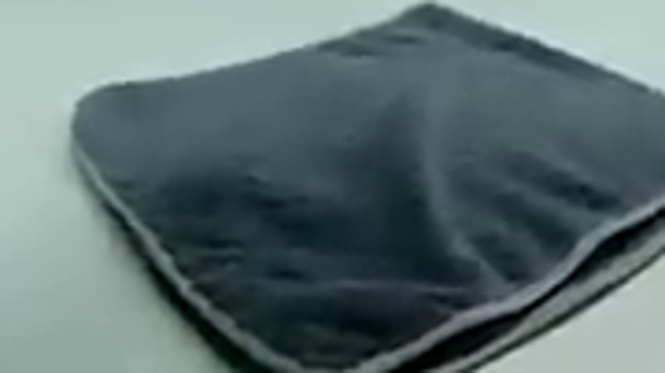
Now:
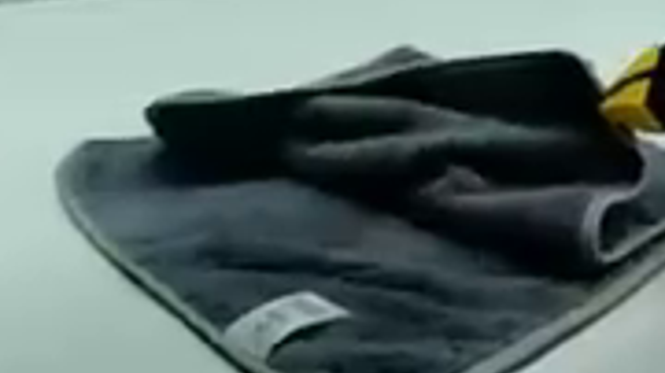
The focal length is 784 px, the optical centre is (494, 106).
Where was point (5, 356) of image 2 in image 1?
[8, 321]
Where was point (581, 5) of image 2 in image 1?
out of view
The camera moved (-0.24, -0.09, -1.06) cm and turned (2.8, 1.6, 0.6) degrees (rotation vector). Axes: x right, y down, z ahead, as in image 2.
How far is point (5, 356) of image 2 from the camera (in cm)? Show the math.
Same point in image 1: (8, 321)
Lens distortion: too large to triangulate
Depth by eye ~ 28.6 cm
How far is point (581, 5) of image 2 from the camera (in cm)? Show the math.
Same point in image 1: out of view, so can't triangulate
Depth by eye ~ 111.6 cm
